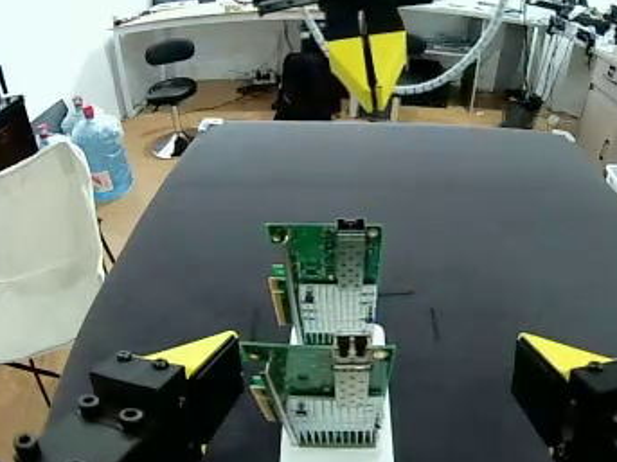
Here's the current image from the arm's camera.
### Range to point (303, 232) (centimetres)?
about 21.0 cm

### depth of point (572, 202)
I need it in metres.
about 0.434 m

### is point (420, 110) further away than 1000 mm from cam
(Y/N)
Y

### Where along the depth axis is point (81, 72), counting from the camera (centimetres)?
about 206.9 cm

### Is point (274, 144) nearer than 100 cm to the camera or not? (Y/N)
Y

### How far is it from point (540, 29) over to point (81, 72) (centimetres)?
about 311.1 cm

